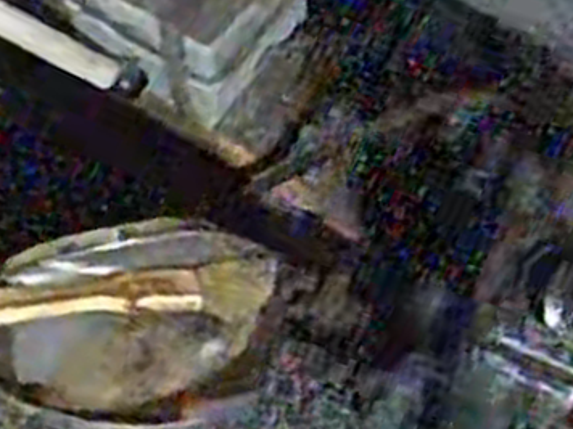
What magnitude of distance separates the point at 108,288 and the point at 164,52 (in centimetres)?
20.8

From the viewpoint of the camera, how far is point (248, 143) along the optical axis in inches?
31.56

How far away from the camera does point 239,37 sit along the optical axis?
2.691 ft

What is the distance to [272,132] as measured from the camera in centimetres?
79.8

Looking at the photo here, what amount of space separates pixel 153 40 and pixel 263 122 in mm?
88

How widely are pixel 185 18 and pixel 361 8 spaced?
0.414 feet

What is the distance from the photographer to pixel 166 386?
62.3 centimetres

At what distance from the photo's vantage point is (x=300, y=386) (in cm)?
63.6

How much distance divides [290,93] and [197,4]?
0.294 ft

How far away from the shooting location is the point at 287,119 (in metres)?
0.80

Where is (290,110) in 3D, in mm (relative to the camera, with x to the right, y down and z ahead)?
(3, -67, 792)

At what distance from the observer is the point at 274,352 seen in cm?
65.0

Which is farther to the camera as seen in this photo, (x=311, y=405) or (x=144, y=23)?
(x=144, y=23)

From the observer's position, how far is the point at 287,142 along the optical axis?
799mm

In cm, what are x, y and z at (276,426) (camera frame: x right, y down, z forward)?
(-0.5, 10.8, 63.9)

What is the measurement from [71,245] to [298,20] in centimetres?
24.9

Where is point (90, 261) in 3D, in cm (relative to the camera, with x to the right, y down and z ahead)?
(-9.9, 2.4, 62.8)

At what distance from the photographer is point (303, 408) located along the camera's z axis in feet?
2.09

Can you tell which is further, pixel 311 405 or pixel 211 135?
pixel 211 135

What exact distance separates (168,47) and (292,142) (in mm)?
101
